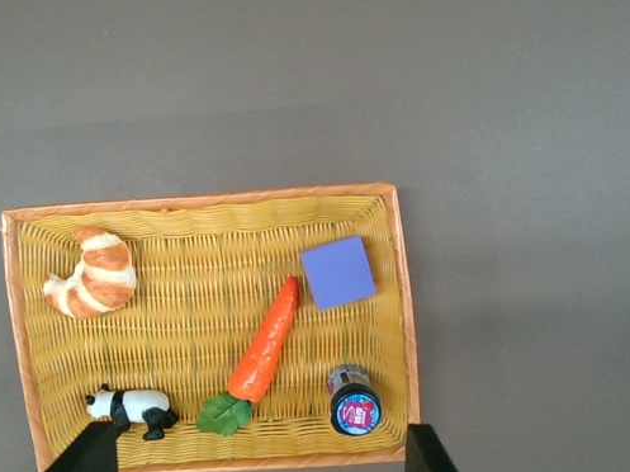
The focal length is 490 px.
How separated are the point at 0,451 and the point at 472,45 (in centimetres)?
70.5

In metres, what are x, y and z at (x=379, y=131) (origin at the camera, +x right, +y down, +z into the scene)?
(0.071, -0.115, 0.556)

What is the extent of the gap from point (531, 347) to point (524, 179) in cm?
19.1

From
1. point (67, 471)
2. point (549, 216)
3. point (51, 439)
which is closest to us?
point (67, 471)

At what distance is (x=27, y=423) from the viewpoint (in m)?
0.532

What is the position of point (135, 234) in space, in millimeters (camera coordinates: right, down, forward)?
(-196, -2, 527)

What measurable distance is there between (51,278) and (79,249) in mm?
44

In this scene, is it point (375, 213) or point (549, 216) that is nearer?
point (375, 213)

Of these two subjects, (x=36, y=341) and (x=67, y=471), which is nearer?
(x=67, y=471)

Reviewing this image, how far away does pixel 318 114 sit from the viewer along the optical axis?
0.552m

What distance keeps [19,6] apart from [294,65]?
12.07 inches

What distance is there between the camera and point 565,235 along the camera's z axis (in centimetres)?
56.8

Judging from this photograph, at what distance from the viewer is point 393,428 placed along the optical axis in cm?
51.2

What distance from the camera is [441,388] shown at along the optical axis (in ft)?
1.838

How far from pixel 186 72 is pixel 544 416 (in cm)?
56.3

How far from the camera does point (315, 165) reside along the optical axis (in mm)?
552

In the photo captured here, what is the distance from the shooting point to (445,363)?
0.560 metres

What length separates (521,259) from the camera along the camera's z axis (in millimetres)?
565

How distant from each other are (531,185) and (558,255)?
8.5 centimetres

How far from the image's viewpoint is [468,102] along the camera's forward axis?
56.1 centimetres

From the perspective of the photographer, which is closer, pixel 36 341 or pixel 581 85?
pixel 36 341

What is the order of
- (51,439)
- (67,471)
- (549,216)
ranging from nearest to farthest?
(67,471), (51,439), (549,216)

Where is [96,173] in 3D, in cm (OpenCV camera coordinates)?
(-24.2, -7.0, 53.9)
